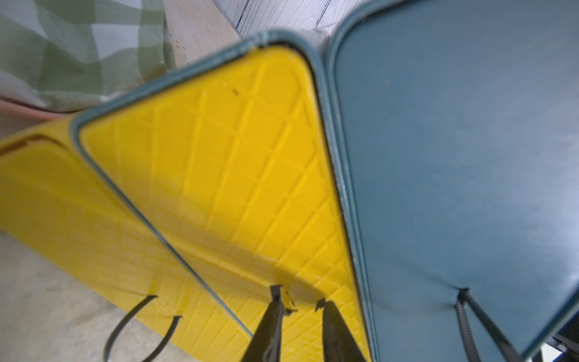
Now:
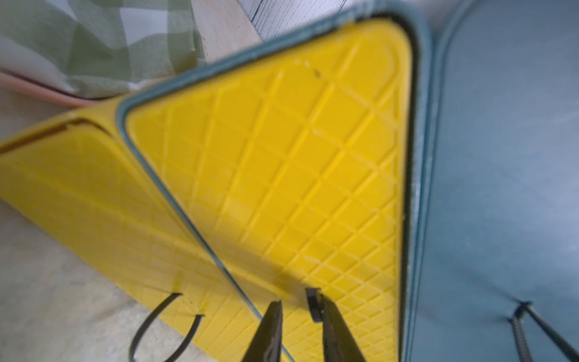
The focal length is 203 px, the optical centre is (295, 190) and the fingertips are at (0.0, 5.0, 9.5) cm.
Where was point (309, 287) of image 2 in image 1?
[273, 285]
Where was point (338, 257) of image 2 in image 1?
[292, 255]
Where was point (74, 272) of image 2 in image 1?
[51, 279]
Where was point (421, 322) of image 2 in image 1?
[378, 312]
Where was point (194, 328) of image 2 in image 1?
[172, 329]
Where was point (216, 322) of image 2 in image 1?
[194, 323]
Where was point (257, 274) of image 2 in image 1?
[222, 273]
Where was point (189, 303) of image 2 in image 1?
[166, 305]
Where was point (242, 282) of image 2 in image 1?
[210, 281]
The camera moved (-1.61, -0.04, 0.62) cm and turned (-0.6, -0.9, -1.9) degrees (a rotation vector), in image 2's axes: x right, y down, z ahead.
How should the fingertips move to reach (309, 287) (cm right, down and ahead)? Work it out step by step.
Match in image 1: (273, 285)
Lens distortion: small
Without the rotation = (273, 285) rotated by (0.6, 0.9, 1.9) degrees = (273, 282)
Shift in x = 273 − 309 = -36 px
Pixels from centre = 273 − 295 = -22 px
Depth = (focal length × move right − pixels from centre × move ahead) / shift = (203 × (-1.61) − (-22) × 0.62) / (-36) = (-326.83 − (-13.64)) / (-36) = -313.19 / (-36) = 8.7 cm
Right of the camera ≈ 0.6 cm
Down from the camera ≈ 3.9 cm
From the fingertips = (right, down, depth) − fingertips = (0.6, 3.9, 8.7) − (0.0, 5.0, 9.5) = (0.6, -1.1, -0.8) cm
Would the fingertips close on that exact spot? maybe
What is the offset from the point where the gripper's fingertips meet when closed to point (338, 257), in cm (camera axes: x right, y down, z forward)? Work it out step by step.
Match in image 1: (292, 255)
Lens distortion: small
Without the rotation = (292, 255) rotated by (0.6, 0.9, 1.9) degrees = (293, 253)
Shift in x = 293 − 338 = -45 px
Pixels from centre = 293 − 295 = -2 px
Depth = (focal length × move right − pixels from centre × move ahead) / shift = (203 × (-1.61) − (-2) × 0.62) / (-45) = (-326.83 − (-1.24)) / (-45) = -325.59 / (-45) = 7.2 cm
Right of the camera ≈ 1.5 cm
Down from the camera ≈ 2.2 cm
From the fingertips = (right, down, depth) − fingertips = (1.5, 2.2, 7.2) − (0.0, 5.0, 9.5) = (1.5, -2.8, -2.3) cm
Would the fingertips close on that exact spot? no
